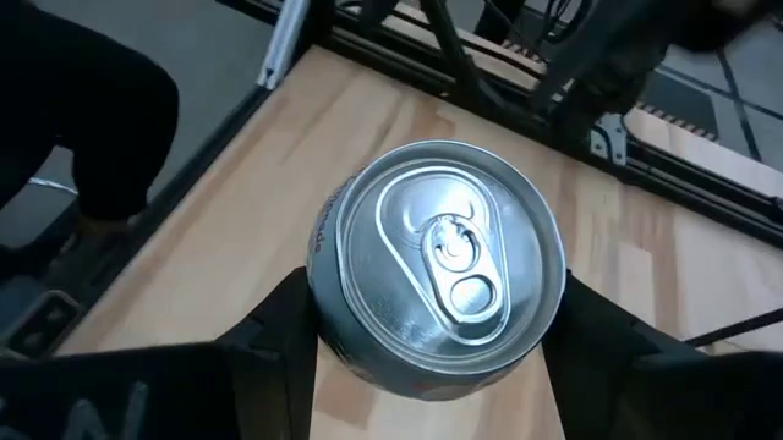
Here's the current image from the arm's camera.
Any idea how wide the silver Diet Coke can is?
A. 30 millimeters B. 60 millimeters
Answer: B. 60 millimeters
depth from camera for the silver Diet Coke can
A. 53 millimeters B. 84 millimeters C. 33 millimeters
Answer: B. 84 millimeters
